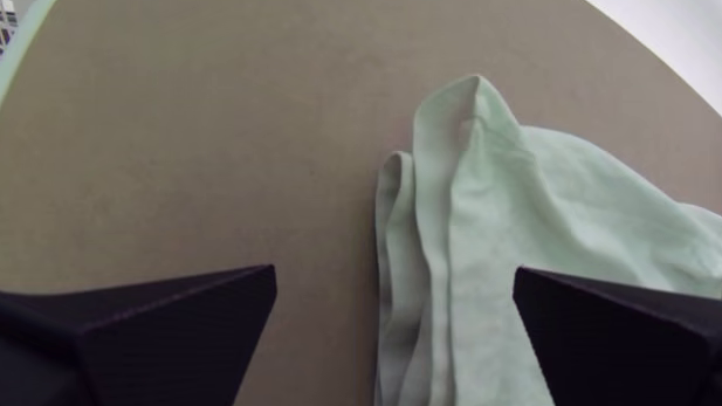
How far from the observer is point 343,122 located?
19.8cm

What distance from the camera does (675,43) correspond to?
0.434 m

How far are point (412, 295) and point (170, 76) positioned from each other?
146mm

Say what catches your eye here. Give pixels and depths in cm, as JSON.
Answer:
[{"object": "shirt", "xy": [562, 201], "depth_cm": 18.7}]

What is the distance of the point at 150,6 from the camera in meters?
0.171

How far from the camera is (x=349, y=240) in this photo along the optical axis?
184 millimetres

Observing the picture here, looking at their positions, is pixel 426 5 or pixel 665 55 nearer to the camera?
pixel 426 5

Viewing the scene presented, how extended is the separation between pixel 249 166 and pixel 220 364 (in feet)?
0.358

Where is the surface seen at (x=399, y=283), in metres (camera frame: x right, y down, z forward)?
(0.015, 0.032, 0.158)

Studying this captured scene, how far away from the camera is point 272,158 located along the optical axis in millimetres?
180

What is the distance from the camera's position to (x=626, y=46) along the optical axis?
1.174 ft

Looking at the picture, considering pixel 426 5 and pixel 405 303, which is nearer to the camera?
pixel 405 303

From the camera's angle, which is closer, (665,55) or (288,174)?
(288,174)

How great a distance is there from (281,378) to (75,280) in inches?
3.77

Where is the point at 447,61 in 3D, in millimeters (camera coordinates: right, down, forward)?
(53, -88, 236)

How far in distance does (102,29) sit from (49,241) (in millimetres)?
105

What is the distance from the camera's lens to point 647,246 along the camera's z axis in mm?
208

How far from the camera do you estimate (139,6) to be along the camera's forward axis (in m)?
0.169
